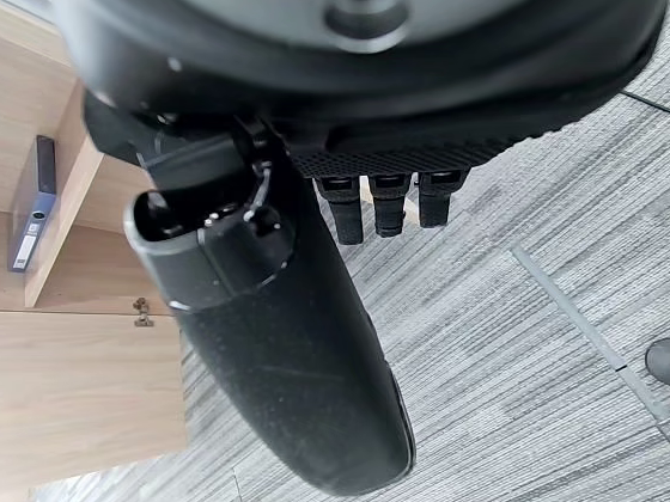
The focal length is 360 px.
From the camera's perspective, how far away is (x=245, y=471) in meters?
1.064

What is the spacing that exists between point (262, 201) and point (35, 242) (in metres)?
1.218

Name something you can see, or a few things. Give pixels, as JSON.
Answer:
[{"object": "darker folder", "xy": [31, 208]}]

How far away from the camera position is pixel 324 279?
0.276 feet

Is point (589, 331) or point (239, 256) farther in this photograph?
point (589, 331)

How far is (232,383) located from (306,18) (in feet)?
0.243

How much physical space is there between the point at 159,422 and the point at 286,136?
1.230 meters

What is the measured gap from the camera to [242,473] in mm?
1077

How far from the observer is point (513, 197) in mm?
632

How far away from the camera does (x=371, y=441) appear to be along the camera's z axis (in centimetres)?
9.8

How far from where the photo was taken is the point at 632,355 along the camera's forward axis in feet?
1.640

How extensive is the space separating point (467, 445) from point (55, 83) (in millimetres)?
1203

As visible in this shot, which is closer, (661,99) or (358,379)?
(358,379)

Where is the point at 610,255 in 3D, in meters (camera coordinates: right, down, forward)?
(0.410, 0.006, 0.533)

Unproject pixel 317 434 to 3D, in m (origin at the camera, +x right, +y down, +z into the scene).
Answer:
(-0.004, 0.047, 0.092)

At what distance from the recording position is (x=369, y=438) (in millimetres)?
97

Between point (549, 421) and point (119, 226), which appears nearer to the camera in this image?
point (549, 421)

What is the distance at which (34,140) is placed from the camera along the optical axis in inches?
39.10
